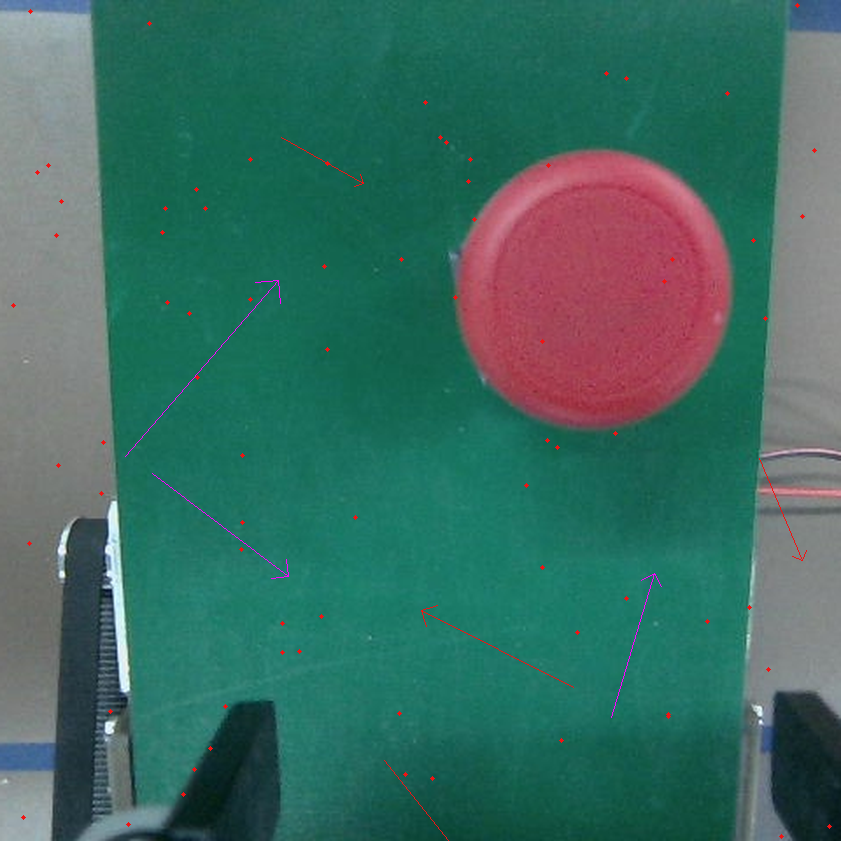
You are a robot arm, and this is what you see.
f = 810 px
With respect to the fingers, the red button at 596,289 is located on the right.
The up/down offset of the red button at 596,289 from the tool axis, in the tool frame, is 8 centimetres up.
